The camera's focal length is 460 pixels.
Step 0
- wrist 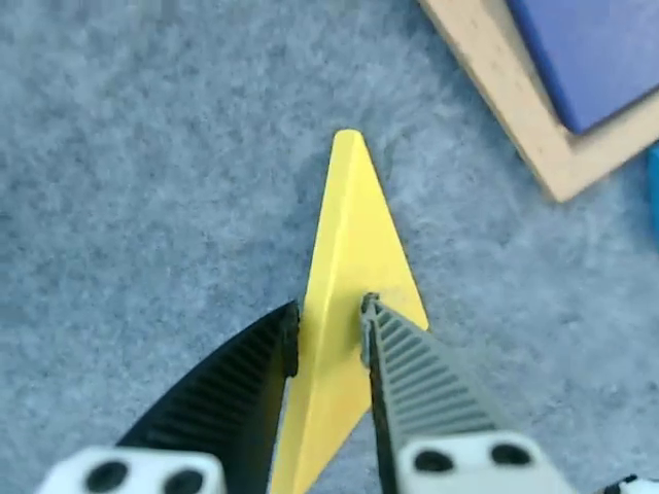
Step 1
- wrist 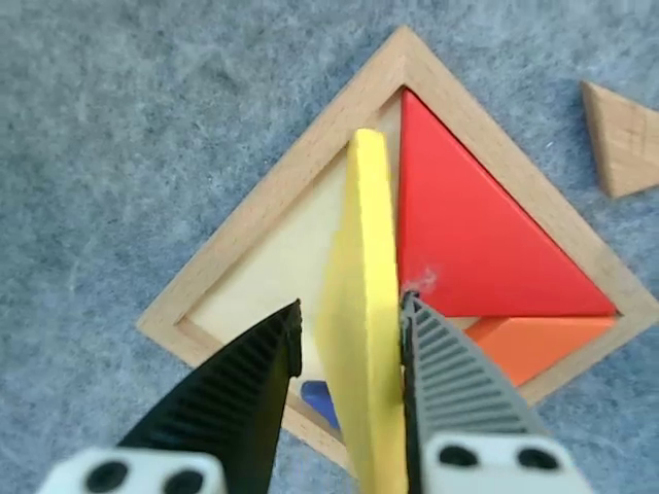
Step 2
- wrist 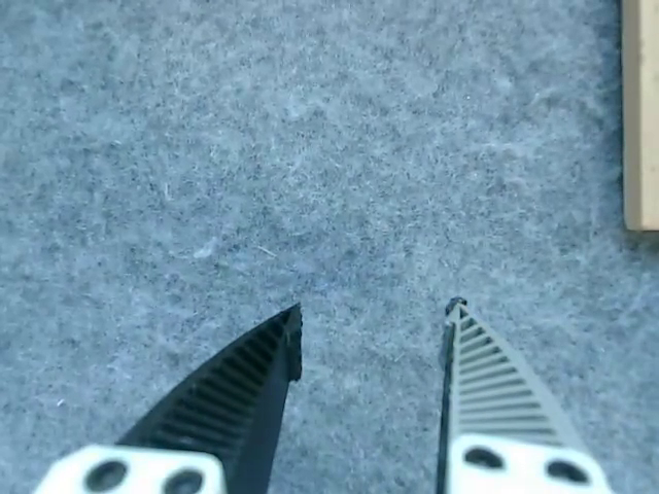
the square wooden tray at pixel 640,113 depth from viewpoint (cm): 13
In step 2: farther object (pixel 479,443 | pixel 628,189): pixel 628,189
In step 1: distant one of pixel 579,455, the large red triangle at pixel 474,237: pixel 579,455
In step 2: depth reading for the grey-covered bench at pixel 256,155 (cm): 15
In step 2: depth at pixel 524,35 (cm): 14
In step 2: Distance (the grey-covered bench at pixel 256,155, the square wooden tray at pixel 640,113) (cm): 11
